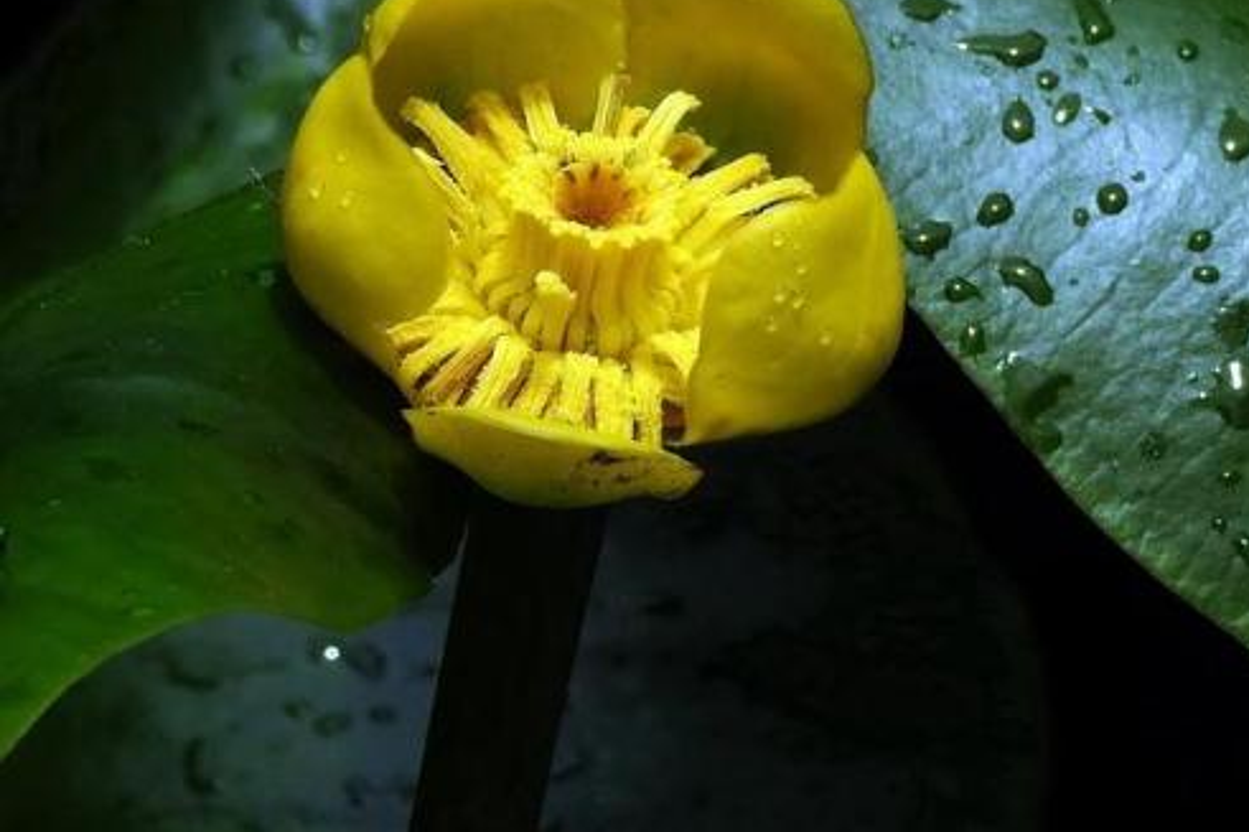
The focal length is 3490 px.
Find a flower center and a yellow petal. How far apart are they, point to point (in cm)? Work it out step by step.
Flower center: at (573, 260), depth ≈ 26.9 cm
Yellow petal: at (359, 217), depth ≈ 26.4 cm
Gap across the image ≈ 1.6 cm
Depth gap = 26.9 - 26.4 = 0.5 cm
Distance = √(gap across the image² + depth gap²) = √(1.6² + 0.5²) = 1.7 cm
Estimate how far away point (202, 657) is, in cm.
35.6
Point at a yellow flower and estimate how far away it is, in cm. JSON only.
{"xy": [599, 207], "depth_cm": 27.3}
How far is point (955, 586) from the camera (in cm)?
37.0
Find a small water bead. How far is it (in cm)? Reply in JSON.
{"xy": [1008, 47], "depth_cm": 30.1}
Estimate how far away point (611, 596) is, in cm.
36.6
